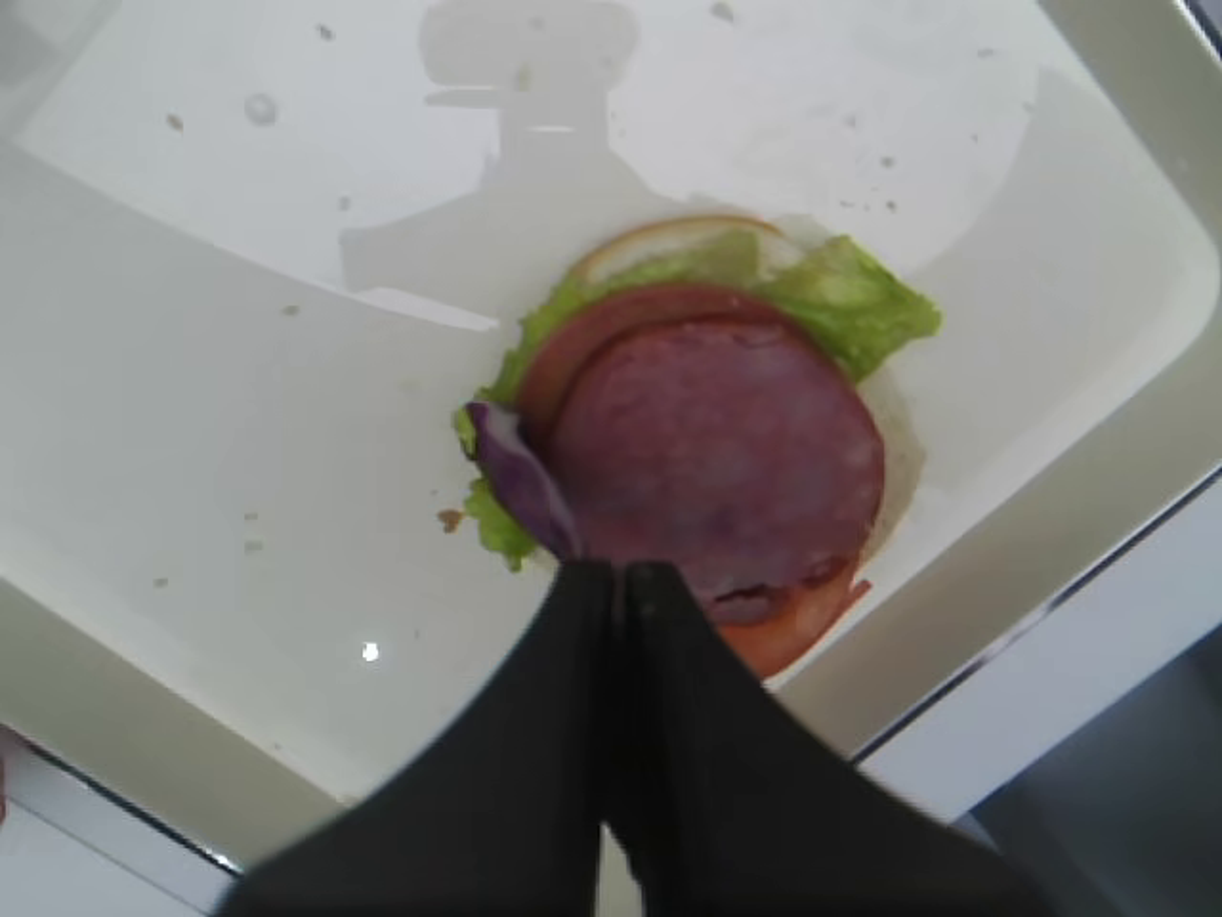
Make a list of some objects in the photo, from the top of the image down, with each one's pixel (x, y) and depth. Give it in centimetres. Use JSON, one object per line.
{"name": "bread bun", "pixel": [631, 249], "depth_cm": 17.7}
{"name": "white tray", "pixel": [256, 260], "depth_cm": 18.5}
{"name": "green lettuce leaf", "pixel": [846, 300], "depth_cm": 17.7}
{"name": "pink ham slice", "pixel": [736, 455], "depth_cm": 16.8}
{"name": "red tomato slice", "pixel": [770, 646], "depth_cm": 19.7}

